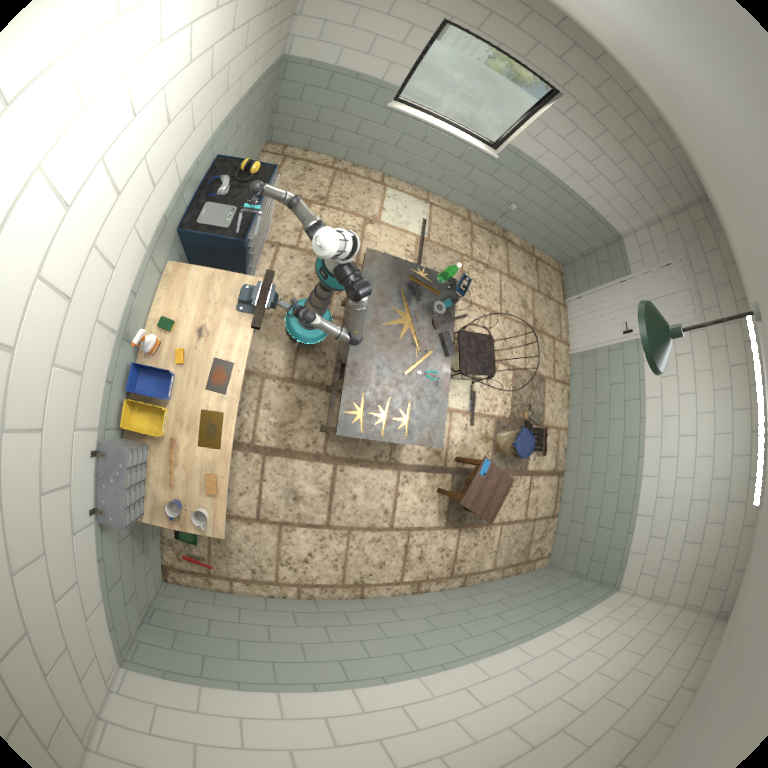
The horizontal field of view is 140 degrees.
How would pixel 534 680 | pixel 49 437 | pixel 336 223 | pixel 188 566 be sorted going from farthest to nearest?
pixel 336 223 > pixel 188 566 > pixel 534 680 > pixel 49 437

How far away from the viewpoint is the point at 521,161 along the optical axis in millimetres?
2588

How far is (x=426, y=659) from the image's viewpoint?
1.615 meters

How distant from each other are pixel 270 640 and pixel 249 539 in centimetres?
88.3

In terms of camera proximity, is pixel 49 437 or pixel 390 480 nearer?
pixel 49 437

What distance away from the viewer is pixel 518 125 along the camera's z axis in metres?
2.192

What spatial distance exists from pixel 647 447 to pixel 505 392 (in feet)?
6.184

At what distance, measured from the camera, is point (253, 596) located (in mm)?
2156

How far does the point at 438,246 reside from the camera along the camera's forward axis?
130.04 inches

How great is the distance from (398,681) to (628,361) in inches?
158.33

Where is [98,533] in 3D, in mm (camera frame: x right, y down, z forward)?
(-1378, 722, 941)

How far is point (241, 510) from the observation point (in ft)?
7.390

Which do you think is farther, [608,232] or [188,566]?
[608,232]

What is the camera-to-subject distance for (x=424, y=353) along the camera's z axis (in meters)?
2.323

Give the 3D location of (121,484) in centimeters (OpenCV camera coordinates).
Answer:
(-118.4, 45.3, 101.6)

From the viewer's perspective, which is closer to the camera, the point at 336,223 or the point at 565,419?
the point at 336,223

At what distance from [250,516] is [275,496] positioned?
28.2cm

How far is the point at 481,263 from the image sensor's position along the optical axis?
352.4cm

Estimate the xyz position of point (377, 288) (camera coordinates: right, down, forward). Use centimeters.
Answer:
(-4.8, -70.3, 224.0)

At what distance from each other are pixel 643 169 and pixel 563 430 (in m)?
3.488

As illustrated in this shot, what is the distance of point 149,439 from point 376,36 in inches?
131.95

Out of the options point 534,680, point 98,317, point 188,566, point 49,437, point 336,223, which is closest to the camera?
point 49,437

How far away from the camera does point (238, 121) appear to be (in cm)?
159.0
